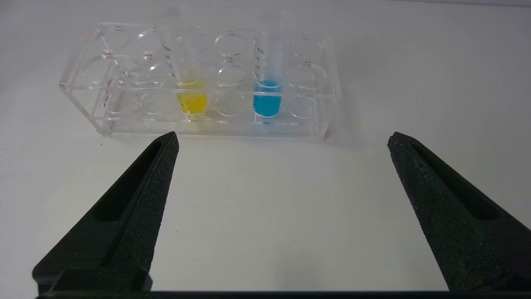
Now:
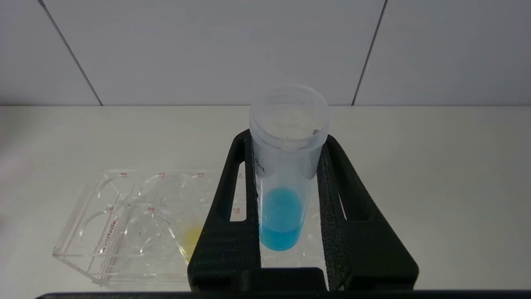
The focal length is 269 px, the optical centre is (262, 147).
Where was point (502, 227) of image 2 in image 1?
[462, 105]
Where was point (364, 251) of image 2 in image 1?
on the gripper
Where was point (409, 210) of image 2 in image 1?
[385, 89]
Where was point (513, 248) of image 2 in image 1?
[466, 121]
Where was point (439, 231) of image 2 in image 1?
[409, 107]
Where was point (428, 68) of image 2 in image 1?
out of view
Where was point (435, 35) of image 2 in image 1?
out of view
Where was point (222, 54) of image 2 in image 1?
out of view
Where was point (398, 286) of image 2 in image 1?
on the gripper
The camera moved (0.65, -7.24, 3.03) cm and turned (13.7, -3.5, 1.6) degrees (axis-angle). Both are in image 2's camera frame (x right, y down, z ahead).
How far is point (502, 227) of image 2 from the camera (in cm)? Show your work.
Match in image 1: (462, 105)
Lens distortion: small
Without the rotation = (462, 105) rotated by (-13.7, 3.5, -1.6) degrees = (486, 163)
Disparity in y = 163 - 227 = -64 px
Pixels from centre = 163 - 147 = 16 px
Depth = (focal length * move down - pixels from centre * move ahead) / disparity = (269 * (-7.24) - 16 * 3.03) / (-64) = (-1947.56 - 48.48) / (-64) = -1996.04 / (-64) = 31.2 cm
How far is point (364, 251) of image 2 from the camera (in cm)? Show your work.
Match in image 1: it moves with the camera, so can't triangulate
Depth by eye: about 6.9 cm
